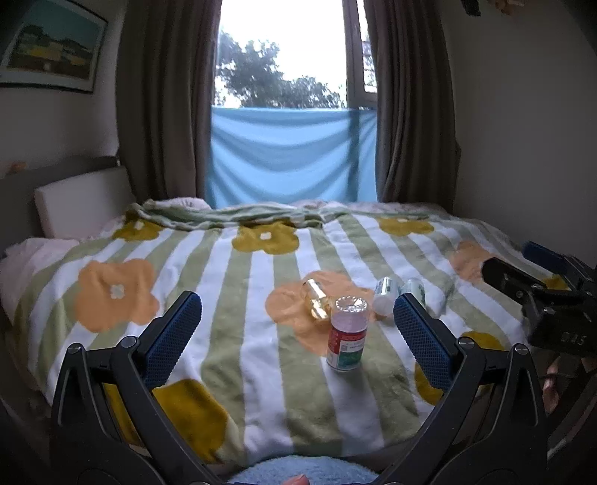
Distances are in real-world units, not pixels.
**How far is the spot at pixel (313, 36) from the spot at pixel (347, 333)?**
~1657 millimeters.

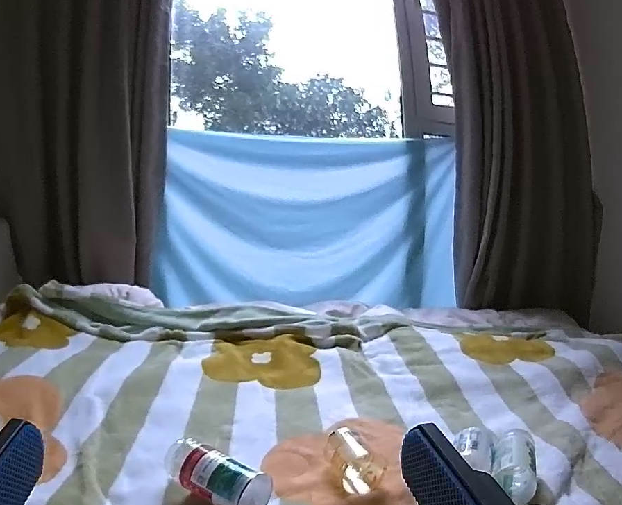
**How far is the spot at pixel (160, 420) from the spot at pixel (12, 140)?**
~1099 millimeters.

